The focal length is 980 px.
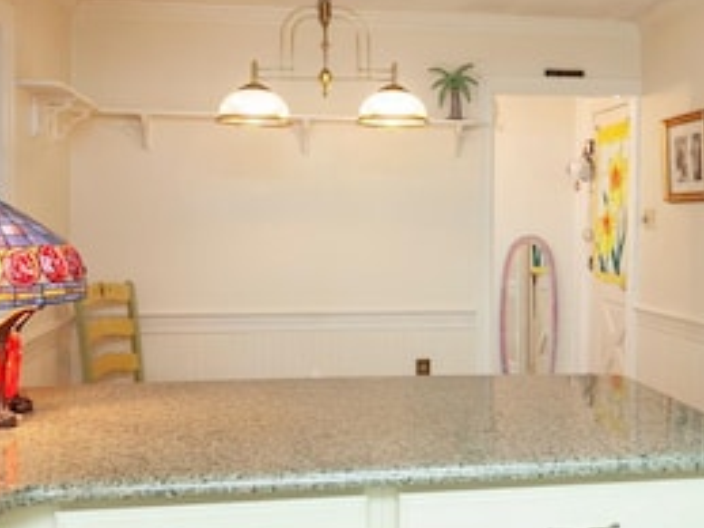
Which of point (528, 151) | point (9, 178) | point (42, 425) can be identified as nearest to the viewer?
point (42, 425)

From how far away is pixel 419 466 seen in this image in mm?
1660

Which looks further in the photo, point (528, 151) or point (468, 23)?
point (528, 151)

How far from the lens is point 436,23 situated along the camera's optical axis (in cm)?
500

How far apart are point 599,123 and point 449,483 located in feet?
15.8

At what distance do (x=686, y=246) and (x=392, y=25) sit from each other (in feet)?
6.09

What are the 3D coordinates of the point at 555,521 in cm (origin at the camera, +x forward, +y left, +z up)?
(168, -36, -45)

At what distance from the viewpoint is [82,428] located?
2.02m

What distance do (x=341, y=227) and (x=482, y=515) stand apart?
3481 mm

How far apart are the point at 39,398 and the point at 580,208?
4854mm

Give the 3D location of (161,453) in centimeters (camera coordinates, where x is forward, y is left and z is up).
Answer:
(179, 33, -33)

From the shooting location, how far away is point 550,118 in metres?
6.63

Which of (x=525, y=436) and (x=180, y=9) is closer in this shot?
(x=525, y=436)

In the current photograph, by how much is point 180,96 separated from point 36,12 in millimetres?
898

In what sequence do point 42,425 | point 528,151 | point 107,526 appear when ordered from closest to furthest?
point 107,526 → point 42,425 → point 528,151

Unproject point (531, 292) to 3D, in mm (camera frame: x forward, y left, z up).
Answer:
(6698, -1256, -198)

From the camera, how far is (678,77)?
4605 mm

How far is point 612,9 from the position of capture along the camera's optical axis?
4808 millimetres

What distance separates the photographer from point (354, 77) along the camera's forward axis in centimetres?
504

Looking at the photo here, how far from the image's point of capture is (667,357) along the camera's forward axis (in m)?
4.79

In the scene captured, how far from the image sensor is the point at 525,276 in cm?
666

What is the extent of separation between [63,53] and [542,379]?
3.22 meters

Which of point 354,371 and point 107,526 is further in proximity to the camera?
point 354,371
